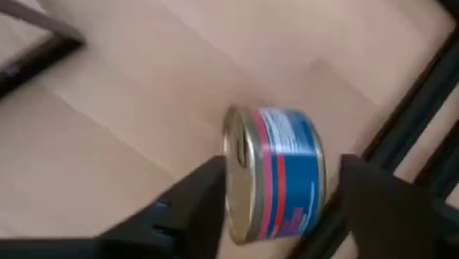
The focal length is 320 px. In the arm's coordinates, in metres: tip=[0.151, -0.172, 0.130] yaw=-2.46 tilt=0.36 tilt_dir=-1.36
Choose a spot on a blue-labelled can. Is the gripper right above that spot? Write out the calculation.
Blue-labelled can: at (273, 184)
Spot straight below the gripper: (253, 145)
Gap right in the picture: about 0.011 m
Gap up in the picture: about -0.020 m
Picture right, in the arm's axes = (cos(yaw), sin(yaw)) = (cos(-2.46), sin(-2.46)) = (-0.777, -0.630)
Picture up, in the arm's axes = (-sin(yaw), cos(yaw)) = (0.630, -0.777)
Move = gap right * picture right + gap up * picture up = 0.011 * (-0.777, -0.630) + (-0.020) * (0.630, -0.777) = (-0.021, 0.009) m
Goal = tip + move = (0.151, -0.172) + (-0.021, 0.009) = (0.130, -0.163) m
Distance to move = sqrt((-0.021)^2 + 0.009^2) = 0.023 m
Lined up (within 0.02 m)? 0.023 >= 0.02, so no
